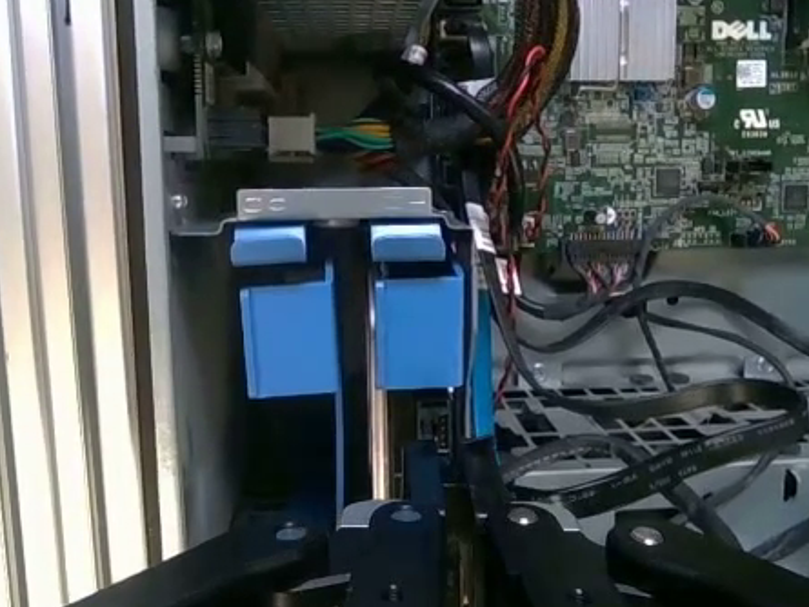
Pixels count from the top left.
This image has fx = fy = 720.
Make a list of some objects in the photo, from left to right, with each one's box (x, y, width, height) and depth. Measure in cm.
1. blue plastic drive caddy: [231, 225, 109, 175]; 16.6 cm
2. multicolored wire bundle: [316, 118, 79, 35]; 23.3 cm
3. blue plastic drive caddy: [371, 222, 94, 169]; 16.6 cm
4. black cable: [633, 193, 136, 92]; 30.9 cm

